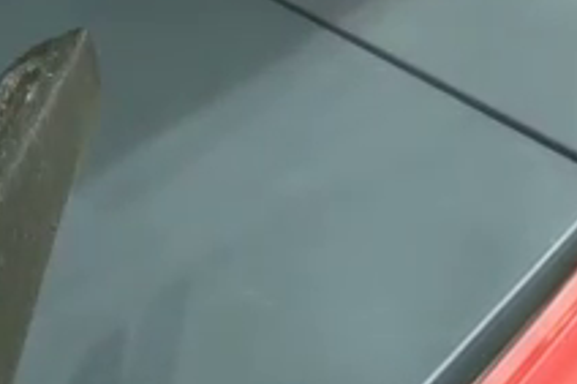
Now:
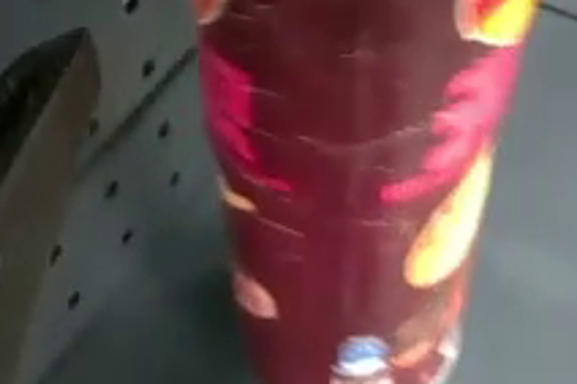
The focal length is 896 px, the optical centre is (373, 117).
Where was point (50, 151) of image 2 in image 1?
on the gripper
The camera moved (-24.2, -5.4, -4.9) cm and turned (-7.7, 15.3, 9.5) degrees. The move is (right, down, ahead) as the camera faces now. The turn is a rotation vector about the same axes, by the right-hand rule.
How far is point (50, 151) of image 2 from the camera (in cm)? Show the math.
Match in image 1: it moves with the camera, so can't triangulate
Depth ≈ 10.8 cm
